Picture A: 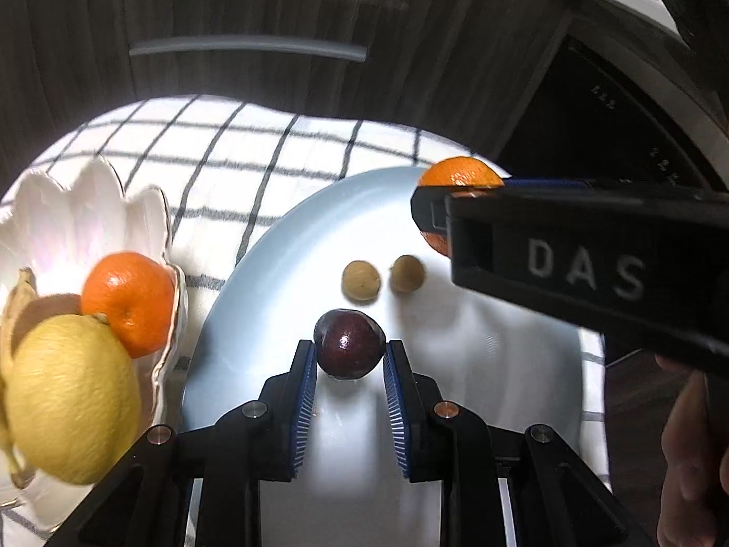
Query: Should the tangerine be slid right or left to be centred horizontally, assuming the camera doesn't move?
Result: Right
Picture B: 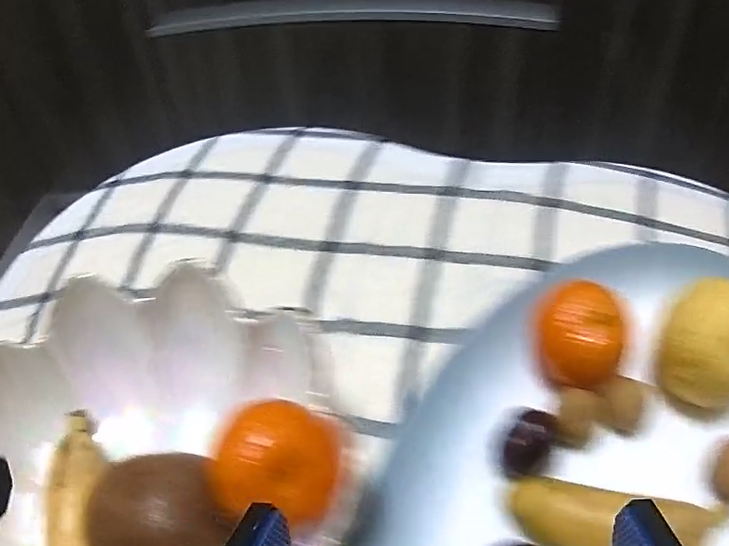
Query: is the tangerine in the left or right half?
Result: Right
